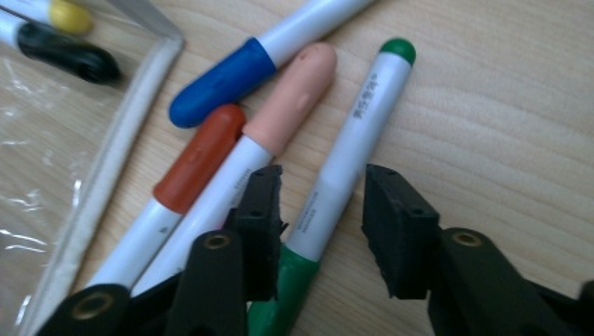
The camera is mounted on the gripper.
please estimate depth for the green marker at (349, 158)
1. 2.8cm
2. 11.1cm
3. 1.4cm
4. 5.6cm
2. 11.1cm

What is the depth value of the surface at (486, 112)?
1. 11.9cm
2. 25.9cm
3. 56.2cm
1. 11.9cm

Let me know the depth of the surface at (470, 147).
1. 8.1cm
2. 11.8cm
2. 11.8cm

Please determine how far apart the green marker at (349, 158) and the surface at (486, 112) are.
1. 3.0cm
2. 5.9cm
2. 5.9cm

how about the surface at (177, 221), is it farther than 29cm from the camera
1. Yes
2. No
2. No

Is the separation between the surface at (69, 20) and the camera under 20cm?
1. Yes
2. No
1. Yes

